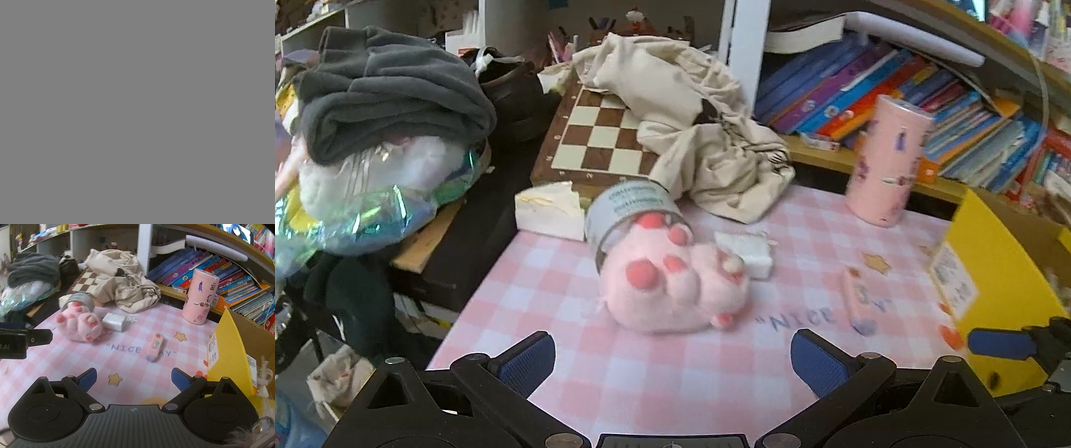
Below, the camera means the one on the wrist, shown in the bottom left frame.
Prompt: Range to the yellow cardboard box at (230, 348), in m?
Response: About 0.170 m.

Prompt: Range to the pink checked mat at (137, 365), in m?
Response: About 0.248 m.

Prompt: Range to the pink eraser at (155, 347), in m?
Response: About 0.263 m.

